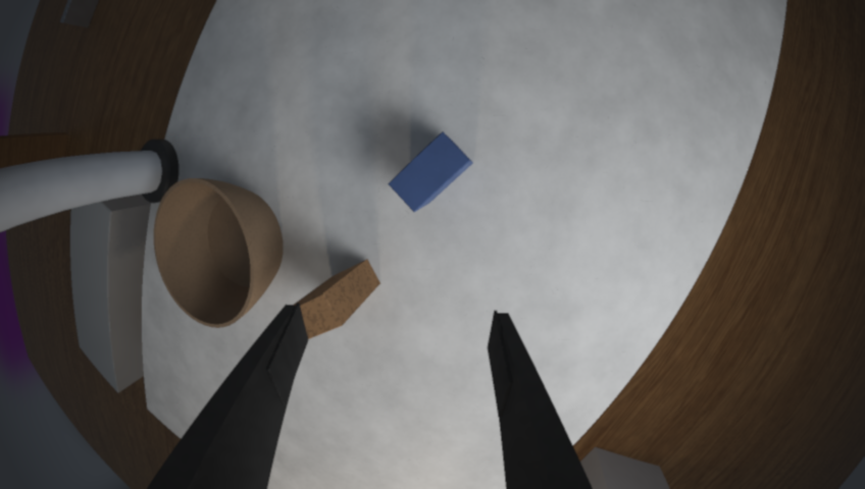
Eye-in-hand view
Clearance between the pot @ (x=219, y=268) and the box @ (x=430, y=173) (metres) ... 0.140
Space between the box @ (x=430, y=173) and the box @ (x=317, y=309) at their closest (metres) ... 0.088
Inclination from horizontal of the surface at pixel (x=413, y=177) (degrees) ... 0
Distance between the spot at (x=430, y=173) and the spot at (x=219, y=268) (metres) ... 0.316
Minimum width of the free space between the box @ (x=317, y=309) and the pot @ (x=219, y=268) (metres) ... 0.047
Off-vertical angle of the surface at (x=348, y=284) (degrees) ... 0
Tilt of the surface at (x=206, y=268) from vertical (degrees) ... 17
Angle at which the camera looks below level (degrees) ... 75
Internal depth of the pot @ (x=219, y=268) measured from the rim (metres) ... 0.077
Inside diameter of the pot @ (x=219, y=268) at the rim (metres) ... 0.151
